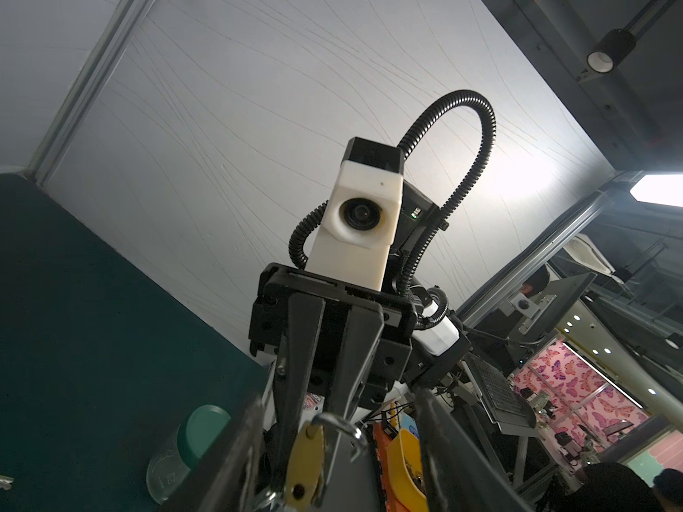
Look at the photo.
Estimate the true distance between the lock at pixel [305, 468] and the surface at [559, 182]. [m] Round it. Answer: 0.83
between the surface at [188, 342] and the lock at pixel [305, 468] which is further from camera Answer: surface at [188, 342]
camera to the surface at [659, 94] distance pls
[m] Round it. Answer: 2.01
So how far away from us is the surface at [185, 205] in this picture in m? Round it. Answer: 0.71
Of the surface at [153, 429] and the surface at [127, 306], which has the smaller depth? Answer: surface at [153, 429]
